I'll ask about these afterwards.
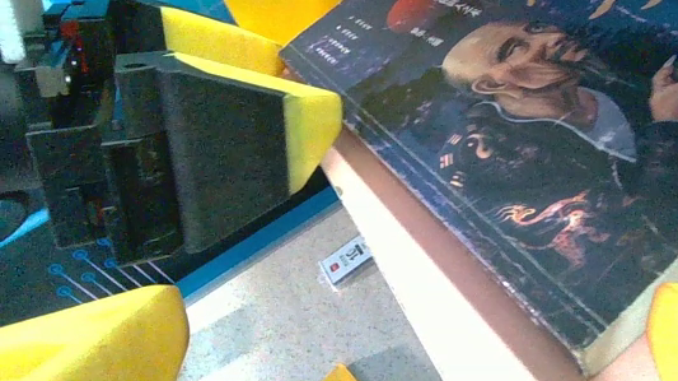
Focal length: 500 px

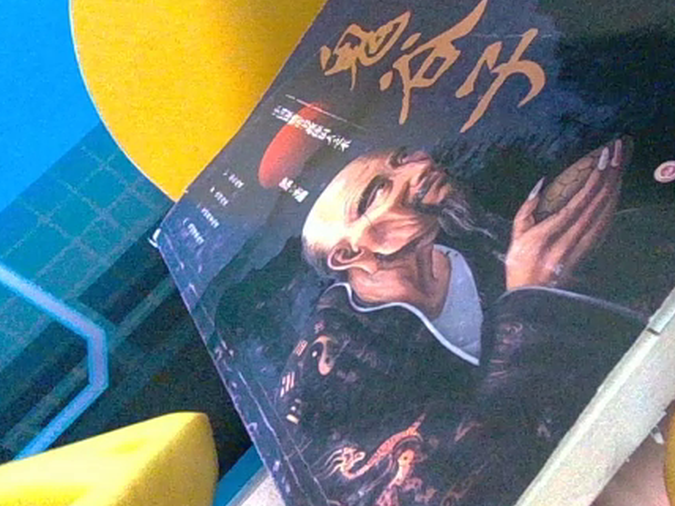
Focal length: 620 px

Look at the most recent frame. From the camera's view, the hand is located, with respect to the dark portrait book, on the left.
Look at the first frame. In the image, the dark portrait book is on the right.
